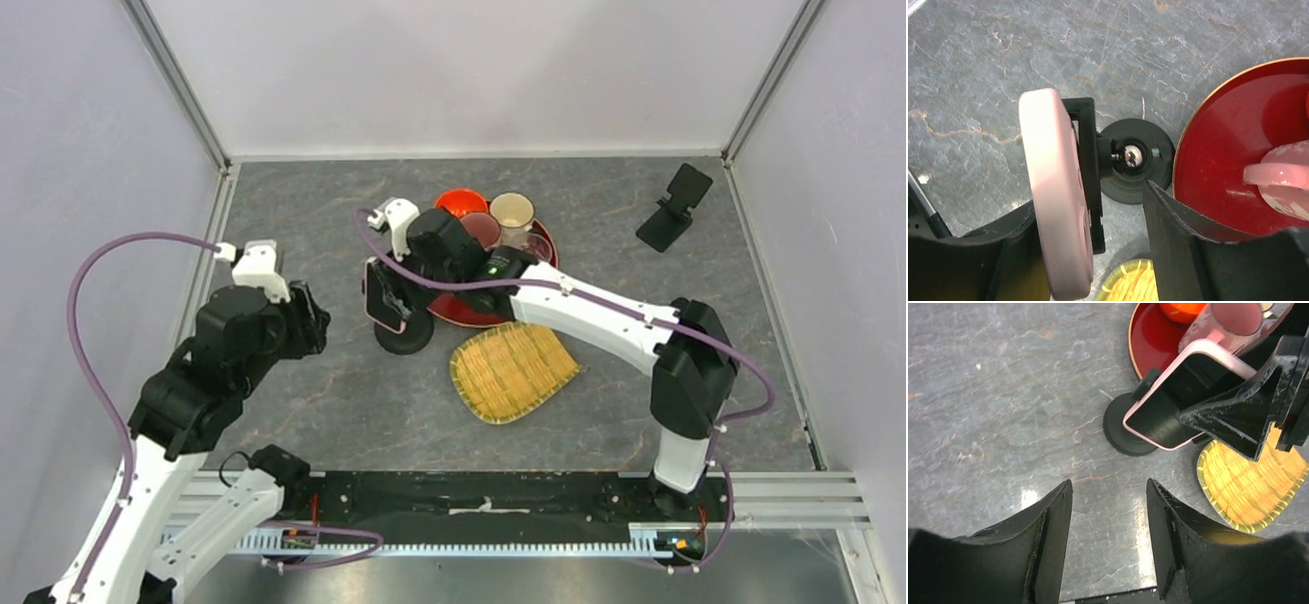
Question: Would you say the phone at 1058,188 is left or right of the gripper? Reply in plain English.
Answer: With the gripper as reference, the phone at 1058,188 sits to the left.

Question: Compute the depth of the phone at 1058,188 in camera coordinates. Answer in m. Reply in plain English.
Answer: The depth of the phone at 1058,188 is 0.076m.

